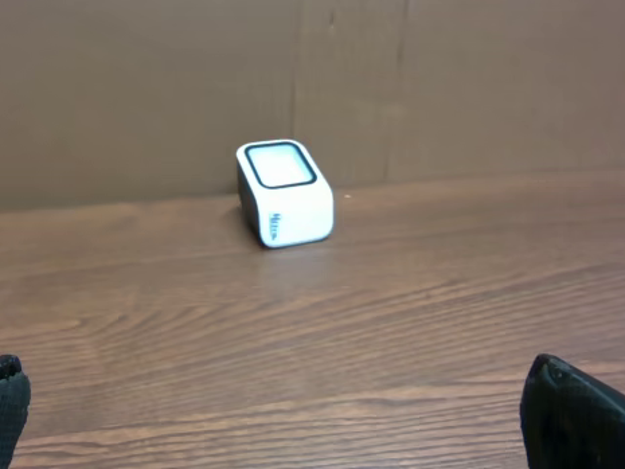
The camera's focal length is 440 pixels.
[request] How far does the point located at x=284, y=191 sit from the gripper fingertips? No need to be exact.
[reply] Close to 39 cm.
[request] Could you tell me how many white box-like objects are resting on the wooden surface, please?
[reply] Just one.
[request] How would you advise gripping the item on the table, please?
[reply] Gently, by its opposite sides.
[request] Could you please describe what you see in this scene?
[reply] A small, mostly white, box-like object with rounded corners rests on a brown wood-grain surface. Behind it is a plain brownish backdrop. Dark shapes, probably the gripper's fingers, show at the lower left and right edges.
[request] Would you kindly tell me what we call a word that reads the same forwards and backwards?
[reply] A palindrome.
